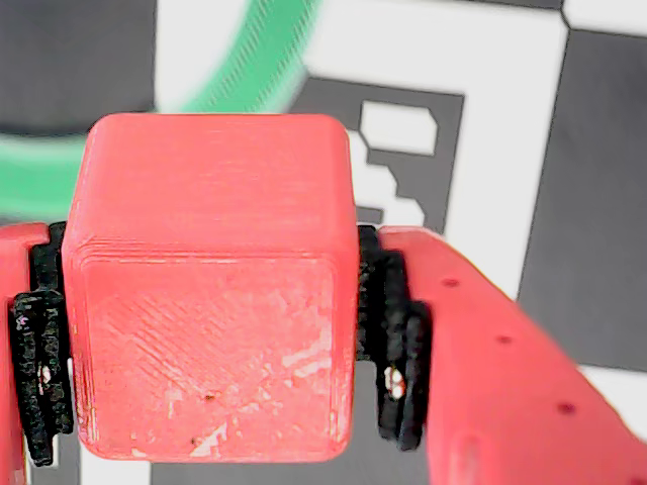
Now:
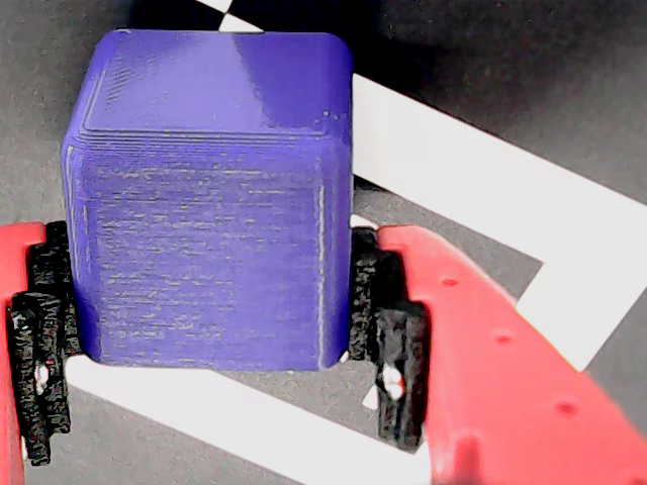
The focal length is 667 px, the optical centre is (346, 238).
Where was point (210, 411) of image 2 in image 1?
out of view
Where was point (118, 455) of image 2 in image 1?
out of view
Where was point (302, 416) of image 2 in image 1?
out of view
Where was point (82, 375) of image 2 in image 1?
out of view
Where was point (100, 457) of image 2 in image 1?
out of view
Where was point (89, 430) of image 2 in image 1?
out of view
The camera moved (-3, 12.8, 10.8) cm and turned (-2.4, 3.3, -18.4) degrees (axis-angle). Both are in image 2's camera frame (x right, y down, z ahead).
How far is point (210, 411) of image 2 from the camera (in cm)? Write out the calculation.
Match in image 1: out of view, so can't triangulate
Estimated depth ≈ 8.4 cm
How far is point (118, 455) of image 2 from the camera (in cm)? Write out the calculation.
Match in image 1: out of view, so can't triangulate
Estimated depth ≈ 9.0 cm
